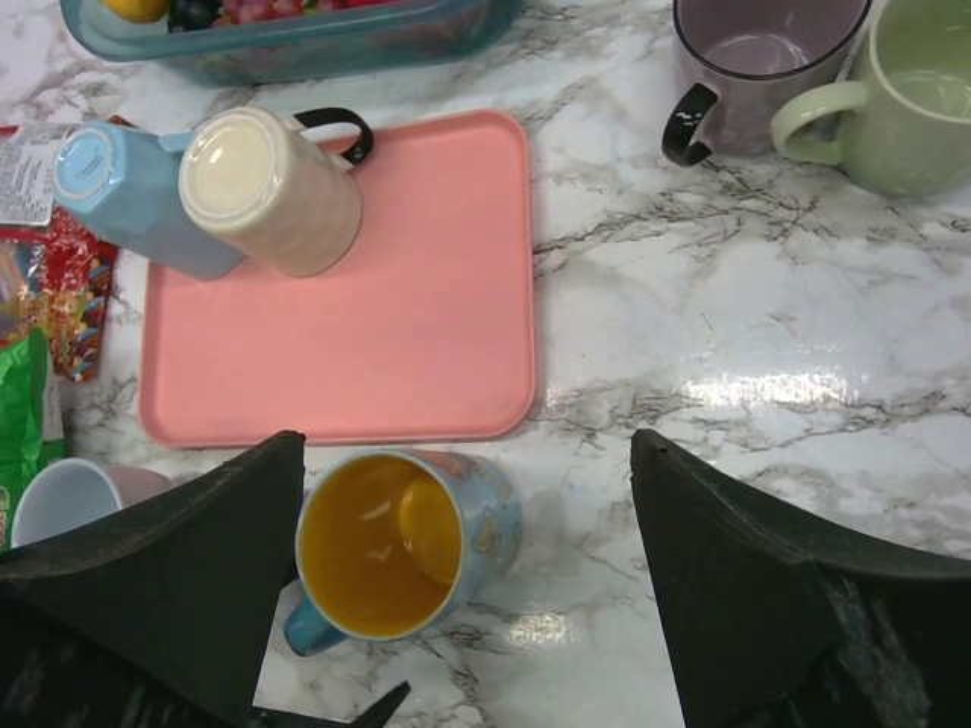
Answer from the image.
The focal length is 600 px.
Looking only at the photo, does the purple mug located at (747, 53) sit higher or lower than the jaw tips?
In the photo, the purple mug located at (747, 53) appears higher than the jaw tips.
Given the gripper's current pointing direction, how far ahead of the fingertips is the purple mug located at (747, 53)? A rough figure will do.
Approx. 294 millimeters.
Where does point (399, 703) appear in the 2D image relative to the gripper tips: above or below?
In the 2D image, point (399, 703) is below the gripper tips.
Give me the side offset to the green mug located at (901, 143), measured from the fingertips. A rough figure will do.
Looks like 206 millimeters right.
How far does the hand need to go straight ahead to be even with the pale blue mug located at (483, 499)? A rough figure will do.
About 61 millimeters.
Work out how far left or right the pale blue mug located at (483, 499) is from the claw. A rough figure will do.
My estimate is 3 millimeters right.
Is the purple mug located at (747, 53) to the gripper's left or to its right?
From what I can see, right.
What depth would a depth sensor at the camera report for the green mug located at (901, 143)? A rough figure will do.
That's 283 millimeters.
